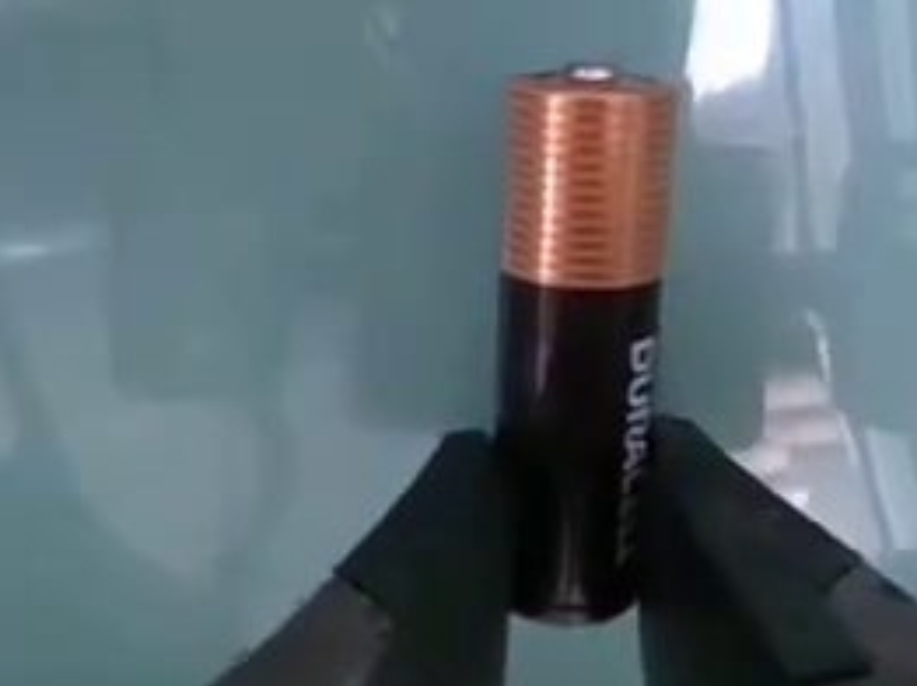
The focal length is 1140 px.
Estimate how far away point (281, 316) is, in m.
0.114
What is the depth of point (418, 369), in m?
0.113
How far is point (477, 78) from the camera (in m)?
0.105
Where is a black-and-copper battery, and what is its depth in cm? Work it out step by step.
Position in the image: (593, 113)
Edges: (570, 622), (594, 69)
Span in pixels = sqrt((594 - 570)^2 + (622 - 69)^2) = 554 px
True span ≈ 4.6 cm
Distance = focal length * true span / span in pixels = 1140 * 4.6 / 554 = 9.5 cm
